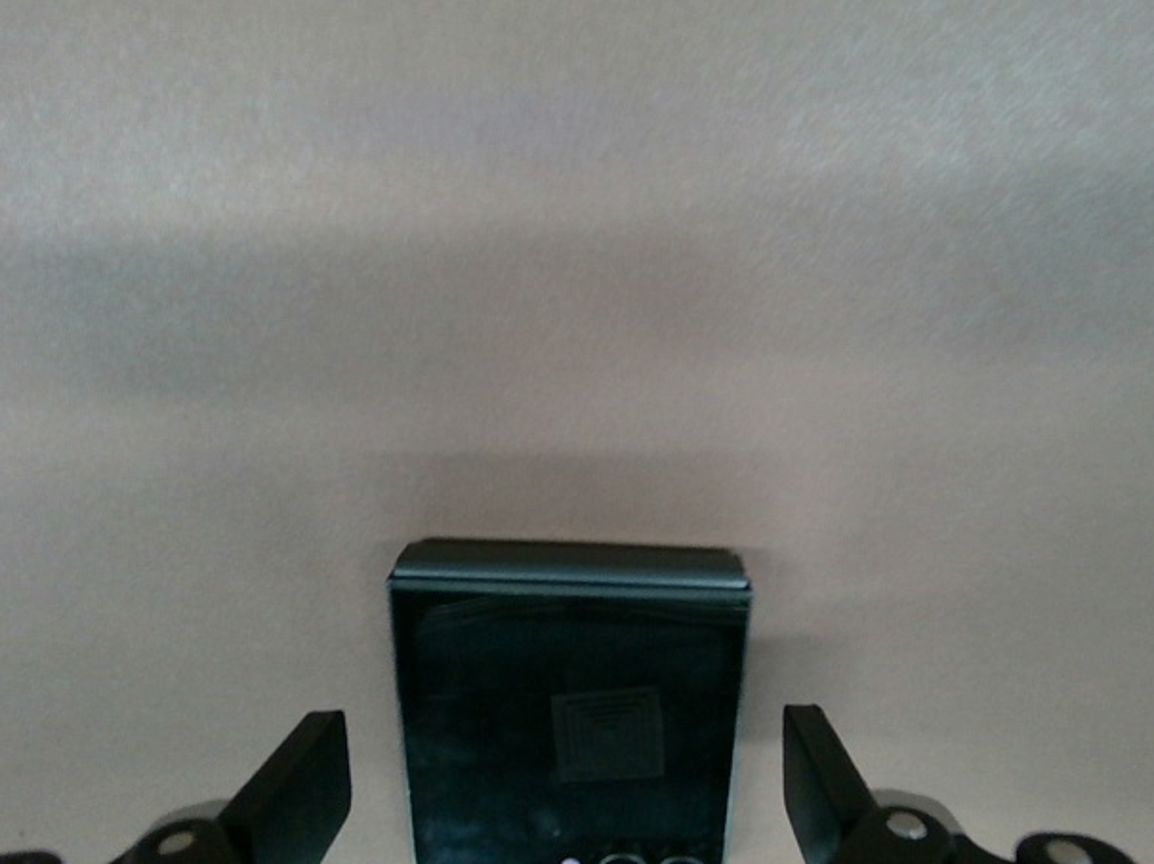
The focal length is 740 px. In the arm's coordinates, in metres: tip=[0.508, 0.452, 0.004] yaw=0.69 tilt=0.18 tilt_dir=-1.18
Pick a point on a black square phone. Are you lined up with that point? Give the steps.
Black square phone: at (569, 670)
Where the gripper would land: (566, 721)
Error right in the image ≈ 0.002 m
Error up in the image ≈ 0.019 m
Image right, in the arm's axes = (cos(yaw), sin(yaw)) = (cos(0.69), sin(0.69)) = (0.771, 0.637)
Image up, in the arm's axes = (-sin(yaw), cos(yaw)) = (-0.637, 0.771)
Move = error right × image right + error up × image up = 0.002 × (0.771, 0.637) + 0.019 × (-0.637, 0.771) = (-0.011, 0.016) m
New position = tip + move = (0.508, 0.452) + (-0.011, 0.016) = (0.497, 0.468) m
Distance to move = √((-0.011)² + 0.016²) = 0.019 m
Lined up (within 0.02 m)? 0.019 < 0.02, so yes
